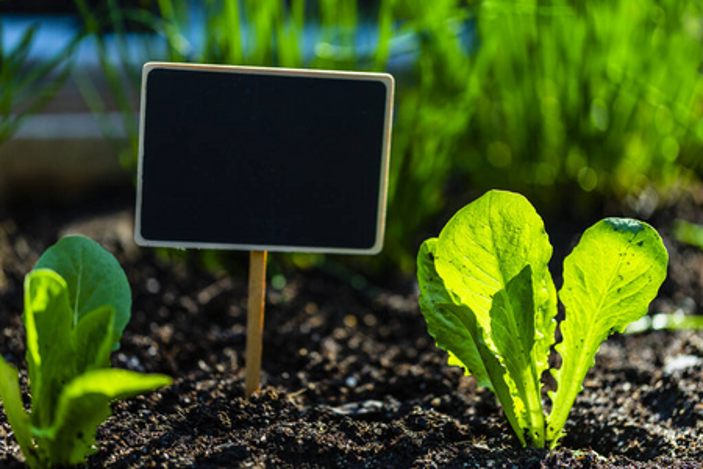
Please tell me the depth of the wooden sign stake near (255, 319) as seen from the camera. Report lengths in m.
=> 0.525 m
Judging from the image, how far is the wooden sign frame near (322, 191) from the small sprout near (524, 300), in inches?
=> 3.9 in
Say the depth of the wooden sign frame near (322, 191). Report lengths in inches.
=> 20.3 in
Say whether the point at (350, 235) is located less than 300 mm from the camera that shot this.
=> no
